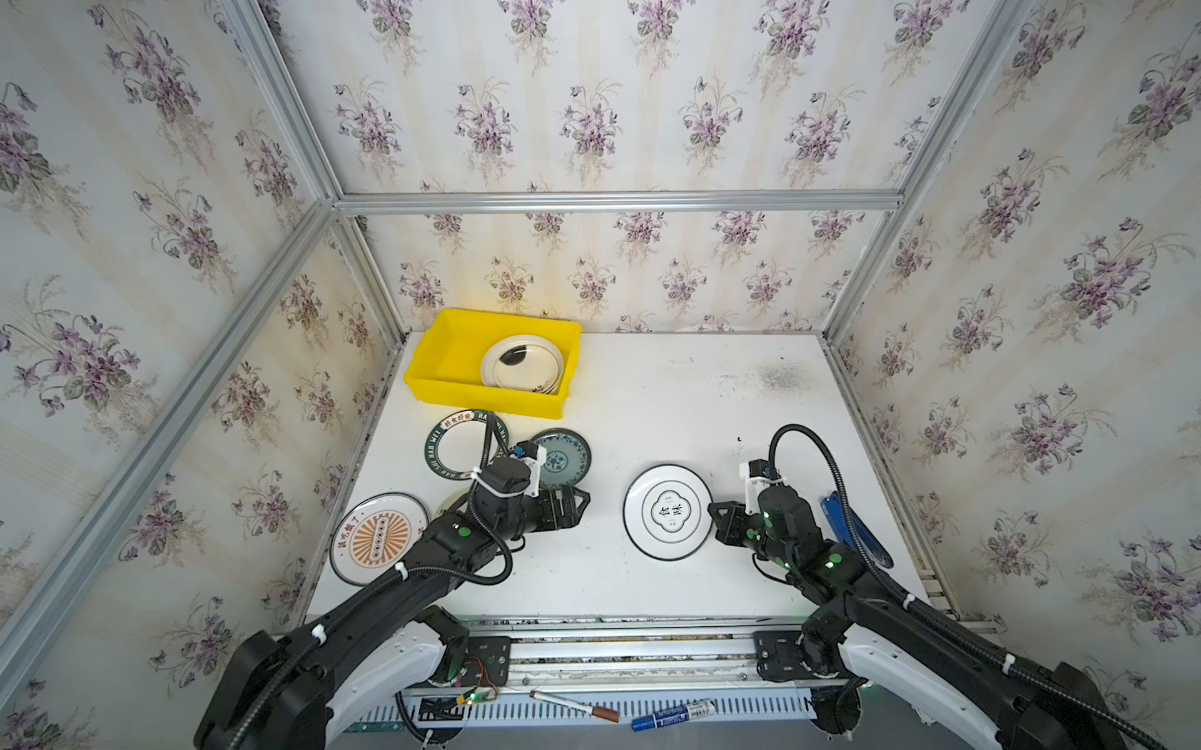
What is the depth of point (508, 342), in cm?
114.8
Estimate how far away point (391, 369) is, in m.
1.22
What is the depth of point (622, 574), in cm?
84.1
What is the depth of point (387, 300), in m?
1.17
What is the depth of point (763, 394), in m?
1.12
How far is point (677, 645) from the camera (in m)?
0.77
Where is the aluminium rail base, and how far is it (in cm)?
(513, 674), 73.1 cm
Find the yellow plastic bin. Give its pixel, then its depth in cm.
(508, 364), 110.9 cm
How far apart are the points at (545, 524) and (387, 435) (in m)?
0.52
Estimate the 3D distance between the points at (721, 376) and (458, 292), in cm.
71.6
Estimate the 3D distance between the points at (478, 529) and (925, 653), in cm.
54.1
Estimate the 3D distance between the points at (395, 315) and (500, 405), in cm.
41.2
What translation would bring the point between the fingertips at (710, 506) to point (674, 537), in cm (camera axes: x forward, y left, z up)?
1.1, 6.4, -6.1
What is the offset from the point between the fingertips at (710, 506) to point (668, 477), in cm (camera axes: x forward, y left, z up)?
6.5, 6.8, 4.0
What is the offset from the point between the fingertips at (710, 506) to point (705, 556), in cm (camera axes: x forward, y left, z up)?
2.1, 0.3, -10.1
